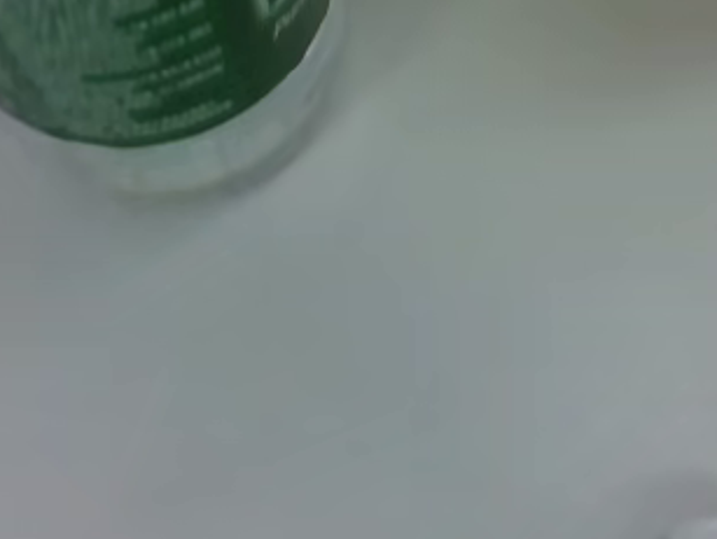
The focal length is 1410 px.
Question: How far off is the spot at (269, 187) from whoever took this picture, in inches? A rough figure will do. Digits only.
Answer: 9

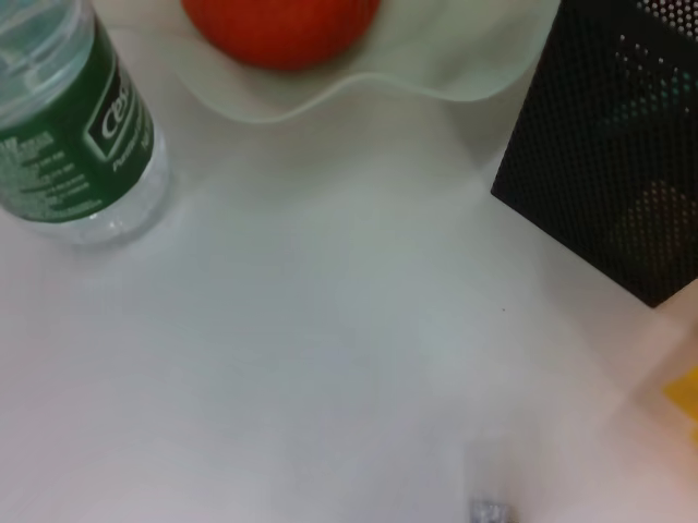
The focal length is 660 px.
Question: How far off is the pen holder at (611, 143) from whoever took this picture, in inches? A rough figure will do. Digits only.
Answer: 7

